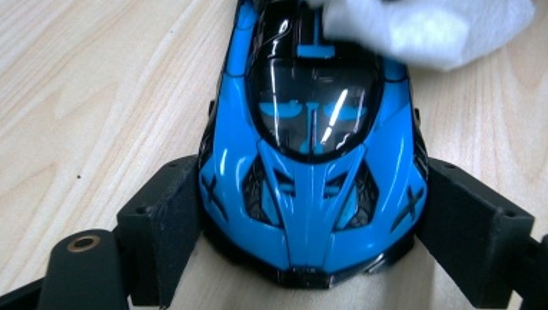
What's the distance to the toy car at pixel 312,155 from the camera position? 8.1 centimeters
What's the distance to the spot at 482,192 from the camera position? 6.9 centimeters
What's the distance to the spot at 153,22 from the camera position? 15.4 centimeters
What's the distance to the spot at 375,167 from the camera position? 7.9 centimeters
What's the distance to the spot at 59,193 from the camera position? 11.5 centimeters
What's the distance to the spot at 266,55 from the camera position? 9.1 centimeters
